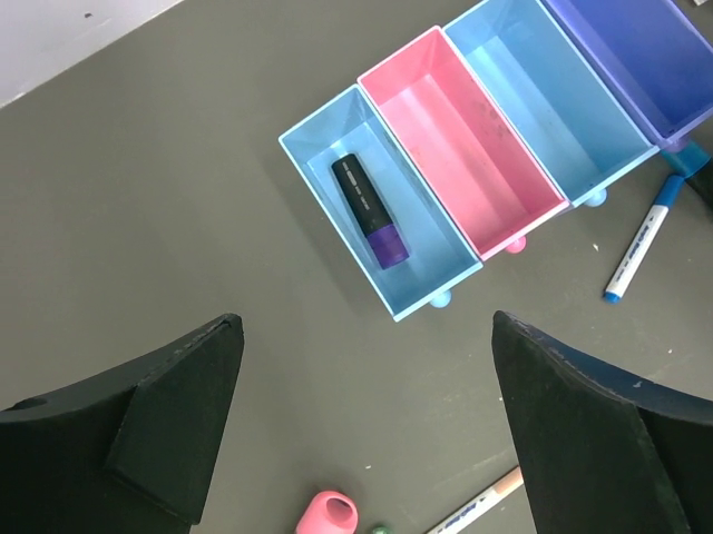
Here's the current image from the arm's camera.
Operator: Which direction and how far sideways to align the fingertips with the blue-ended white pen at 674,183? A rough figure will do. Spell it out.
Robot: two hundred sixty-three millimetres right
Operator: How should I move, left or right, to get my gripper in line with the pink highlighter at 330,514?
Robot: left
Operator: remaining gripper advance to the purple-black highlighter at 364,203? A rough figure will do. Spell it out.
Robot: two hundred four millimetres
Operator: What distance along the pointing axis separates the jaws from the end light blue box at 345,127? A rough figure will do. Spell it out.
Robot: two hundred fifty-nine millimetres
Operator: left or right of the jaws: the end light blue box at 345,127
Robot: left
